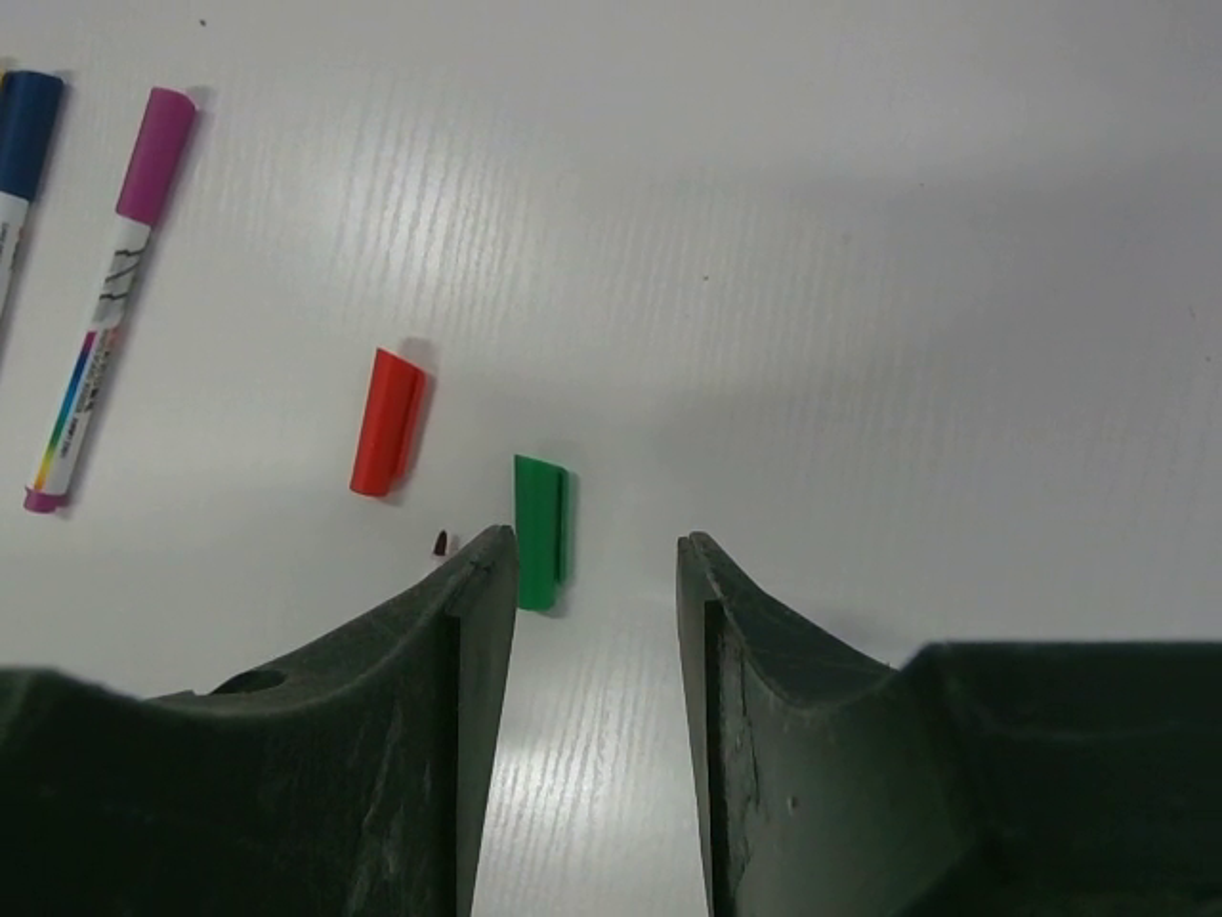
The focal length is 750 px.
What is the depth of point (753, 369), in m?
0.198
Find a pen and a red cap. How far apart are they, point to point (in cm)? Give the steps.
Pen: pixel (163, 134), depth: about 23.2 cm
Red cap: pixel (396, 383), depth: about 21.3 cm
Offset across the image: about 11.2 cm
Depth offset = 23.2 - 21.3 = 1.9 cm
Straight-line distance = sqrt(offset across the image^2 + depth offset^2) = sqrt(11.2^2 + 1.9^2) = 11.4 cm
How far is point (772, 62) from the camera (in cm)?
19.9
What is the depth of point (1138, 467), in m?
0.178
